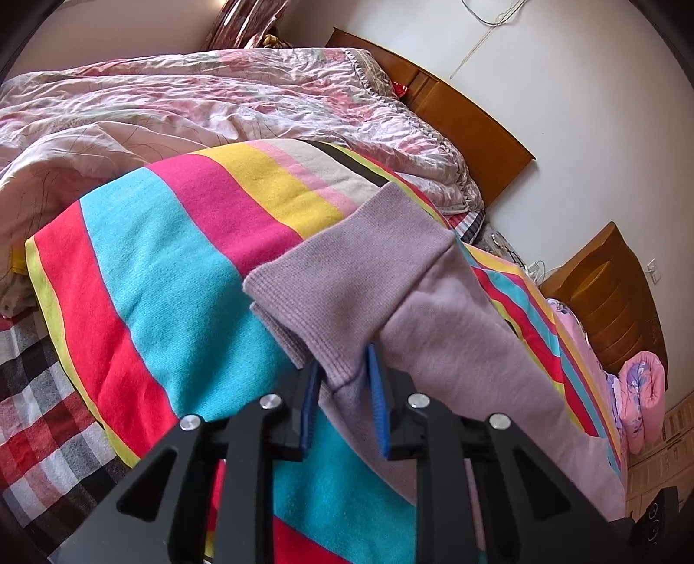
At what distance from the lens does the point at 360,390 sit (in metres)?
0.107

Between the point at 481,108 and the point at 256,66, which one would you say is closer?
the point at 256,66

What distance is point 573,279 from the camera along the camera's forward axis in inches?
44.84

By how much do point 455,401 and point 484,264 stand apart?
36.5 centimetres

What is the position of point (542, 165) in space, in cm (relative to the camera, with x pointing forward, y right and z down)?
(108.6, 110.4, -67.1)

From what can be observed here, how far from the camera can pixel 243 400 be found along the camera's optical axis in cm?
10.0

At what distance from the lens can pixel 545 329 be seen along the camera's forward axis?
37.5 cm

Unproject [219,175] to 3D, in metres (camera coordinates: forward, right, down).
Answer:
(0.160, -0.088, -0.077)

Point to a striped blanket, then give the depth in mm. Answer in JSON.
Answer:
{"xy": [165, 278], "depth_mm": 110}

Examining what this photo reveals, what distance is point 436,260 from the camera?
0.167 metres

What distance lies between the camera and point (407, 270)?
0.512ft

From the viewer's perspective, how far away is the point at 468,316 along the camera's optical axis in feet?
0.542

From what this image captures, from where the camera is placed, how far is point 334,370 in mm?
105

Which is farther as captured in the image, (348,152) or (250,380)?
(348,152)

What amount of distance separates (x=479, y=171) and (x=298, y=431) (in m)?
1.583

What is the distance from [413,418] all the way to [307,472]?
70mm

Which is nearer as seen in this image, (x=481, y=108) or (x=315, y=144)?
(x=315, y=144)

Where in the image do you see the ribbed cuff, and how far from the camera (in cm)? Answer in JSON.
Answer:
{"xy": [347, 278], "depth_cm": 13.6}

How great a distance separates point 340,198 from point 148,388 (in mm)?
179
